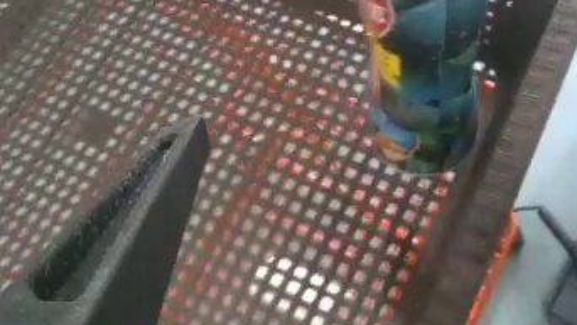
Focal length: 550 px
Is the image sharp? No, the image is rather soft and blurry.
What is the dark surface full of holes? The bottom of a basket
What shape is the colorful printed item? Cylindrical
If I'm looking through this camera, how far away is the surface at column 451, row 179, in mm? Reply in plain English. Seen from the camera, the surface at column 451, row 179 lies at a depth of 317 millimeters.
